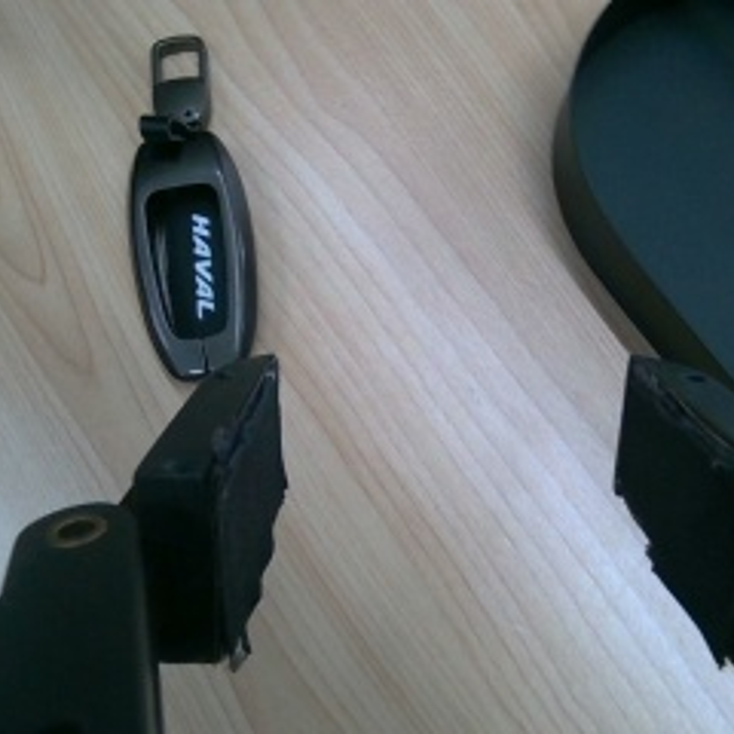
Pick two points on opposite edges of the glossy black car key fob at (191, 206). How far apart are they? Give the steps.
True size ≈ 3.7 cm
Edge pixels: (134, 215), (243, 199)
Size in pixels = sqrt((243 - 134)^2 + (215 - 199)^2) = 110 px
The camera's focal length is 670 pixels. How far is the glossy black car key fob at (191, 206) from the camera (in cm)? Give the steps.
Distance from the camera = focal length * true size / size in pixels = 670 * 3.7 / 110 = 22.5 cm
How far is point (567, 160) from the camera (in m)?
0.228
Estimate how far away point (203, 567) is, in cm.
6.9
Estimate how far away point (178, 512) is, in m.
0.068
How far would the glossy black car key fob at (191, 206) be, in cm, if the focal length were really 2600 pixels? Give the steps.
Distance from the camera = focal length * true size / size in pixels = 2600 * 3.7 / 110 = 87.5 cm
